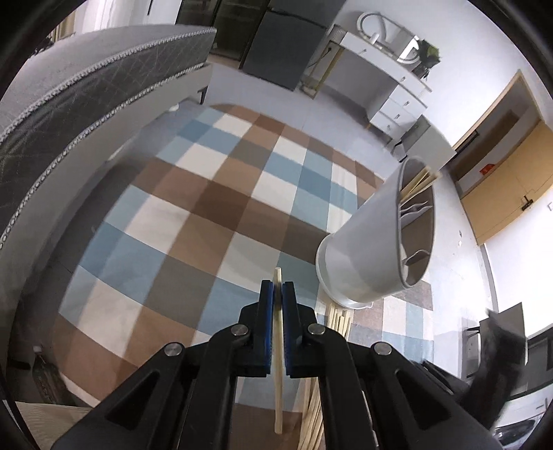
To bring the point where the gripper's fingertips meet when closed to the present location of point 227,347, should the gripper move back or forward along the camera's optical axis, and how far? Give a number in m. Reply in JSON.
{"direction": "back", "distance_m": 0.063}

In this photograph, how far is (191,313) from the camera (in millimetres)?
199

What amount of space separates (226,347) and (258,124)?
0.437 metres

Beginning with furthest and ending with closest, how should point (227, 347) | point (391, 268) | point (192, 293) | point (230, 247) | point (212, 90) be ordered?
point (212, 90) → point (230, 247) → point (192, 293) → point (391, 268) → point (227, 347)

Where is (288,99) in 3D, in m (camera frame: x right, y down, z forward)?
(0.093, -1.021, 1.354)

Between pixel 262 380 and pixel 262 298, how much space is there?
149 mm

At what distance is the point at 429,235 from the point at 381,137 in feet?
6.432

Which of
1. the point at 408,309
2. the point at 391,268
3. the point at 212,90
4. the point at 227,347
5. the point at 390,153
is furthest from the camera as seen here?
the point at 390,153

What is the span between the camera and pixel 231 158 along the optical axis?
0.326m

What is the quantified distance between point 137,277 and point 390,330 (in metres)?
0.358

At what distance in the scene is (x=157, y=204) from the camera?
0.241 m

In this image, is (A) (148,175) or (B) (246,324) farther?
(A) (148,175)

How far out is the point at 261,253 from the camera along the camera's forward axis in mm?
264

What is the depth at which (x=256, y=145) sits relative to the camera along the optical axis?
0.365 metres

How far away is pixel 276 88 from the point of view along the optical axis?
139.4cm

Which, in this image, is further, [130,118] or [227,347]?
[130,118]

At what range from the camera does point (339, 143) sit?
1278mm

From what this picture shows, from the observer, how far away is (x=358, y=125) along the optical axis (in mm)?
1618

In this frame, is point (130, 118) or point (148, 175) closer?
point (148, 175)

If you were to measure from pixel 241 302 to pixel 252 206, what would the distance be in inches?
5.28

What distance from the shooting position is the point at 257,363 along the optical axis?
6.5 cm

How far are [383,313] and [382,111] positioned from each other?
179.7cm

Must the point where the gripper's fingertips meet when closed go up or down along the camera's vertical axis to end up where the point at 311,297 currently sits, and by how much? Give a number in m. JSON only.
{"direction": "down", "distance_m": 0.043}

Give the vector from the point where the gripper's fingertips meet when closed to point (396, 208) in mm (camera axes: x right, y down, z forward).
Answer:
(100, -57, 23)

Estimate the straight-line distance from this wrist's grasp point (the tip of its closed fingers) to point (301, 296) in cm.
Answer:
13.5

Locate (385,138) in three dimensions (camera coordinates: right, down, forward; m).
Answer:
(1.072, -0.954, 1.730)

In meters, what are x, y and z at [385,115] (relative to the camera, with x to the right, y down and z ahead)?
(0.946, -1.042, 1.441)
